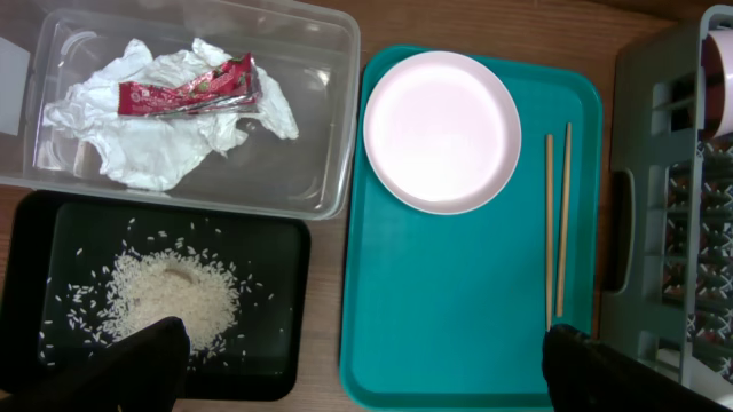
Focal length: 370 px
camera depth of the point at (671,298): 15.4 inches
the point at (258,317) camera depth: 15.9 inches
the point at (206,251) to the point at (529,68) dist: 17.1 inches
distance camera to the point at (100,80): 14.2 inches
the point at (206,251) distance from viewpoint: 15.6 inches
